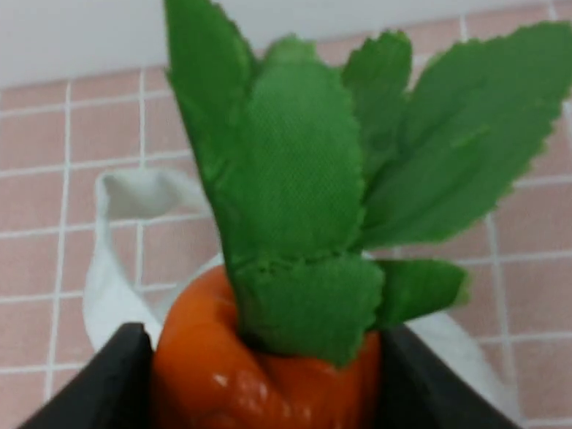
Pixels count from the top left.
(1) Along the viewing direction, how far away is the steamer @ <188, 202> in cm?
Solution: Steamer not visible
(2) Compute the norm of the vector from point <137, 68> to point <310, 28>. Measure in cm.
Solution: 11.0 centimetres
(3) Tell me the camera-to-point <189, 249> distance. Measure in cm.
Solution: 36.6 centimetres
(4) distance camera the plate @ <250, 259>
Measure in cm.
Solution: Not in the image
